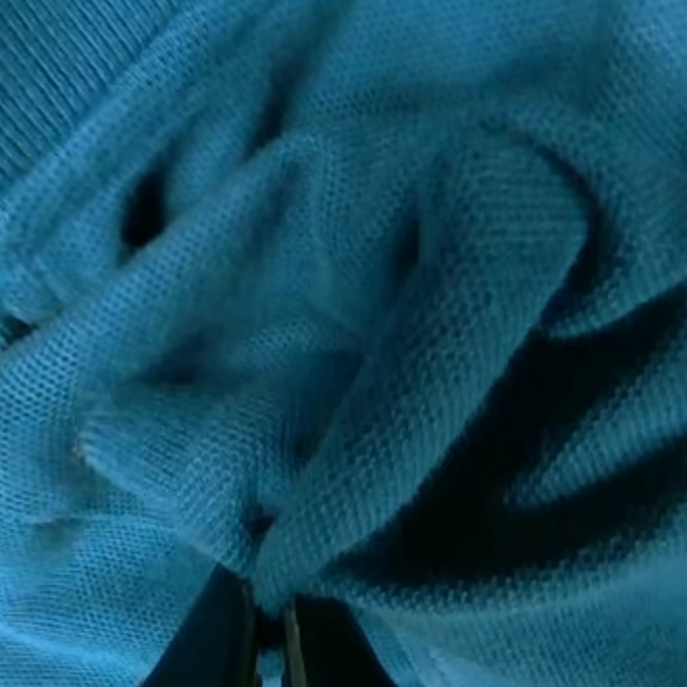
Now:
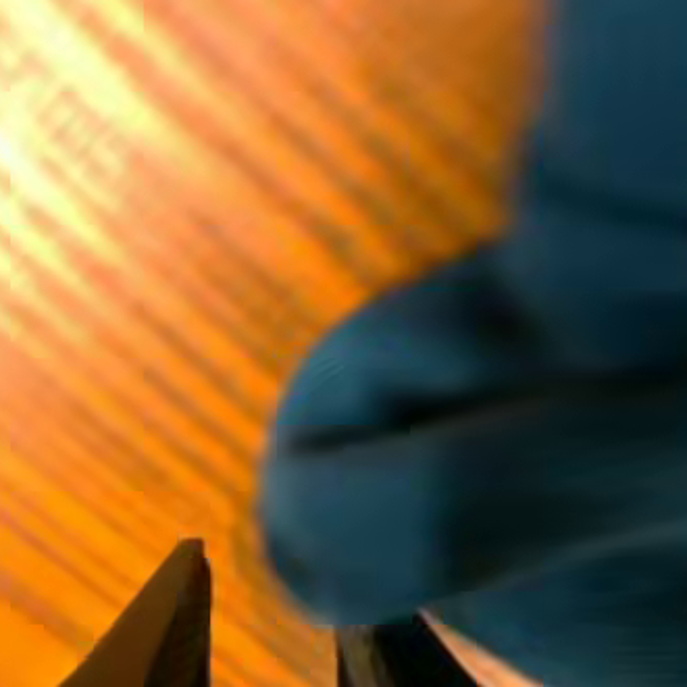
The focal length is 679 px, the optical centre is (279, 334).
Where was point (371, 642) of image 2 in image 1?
on the gripper
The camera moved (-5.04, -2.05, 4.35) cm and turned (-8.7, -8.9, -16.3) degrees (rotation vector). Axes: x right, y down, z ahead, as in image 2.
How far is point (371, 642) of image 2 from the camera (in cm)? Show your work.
Match in image 1: it moves with the camera, so can't triangulate
Estimated depth ≈ 6.7 cm
